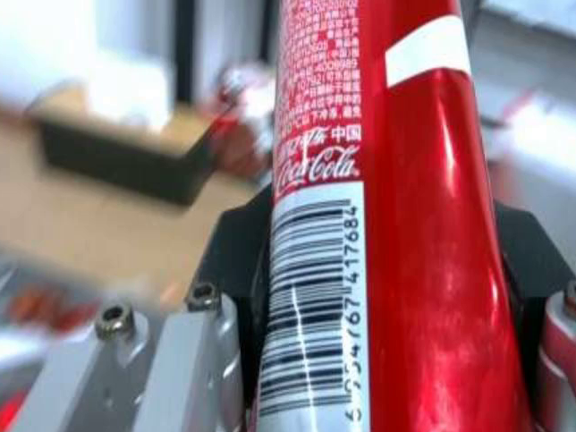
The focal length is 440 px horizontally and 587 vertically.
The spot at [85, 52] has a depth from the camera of 27.2 inches.
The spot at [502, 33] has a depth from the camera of 89.0 inches.
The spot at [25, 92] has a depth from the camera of 28.2 inches.
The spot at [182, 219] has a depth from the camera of 27.9 inches.
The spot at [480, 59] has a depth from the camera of 92.8 inches.
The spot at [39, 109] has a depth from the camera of 27.9 inches.
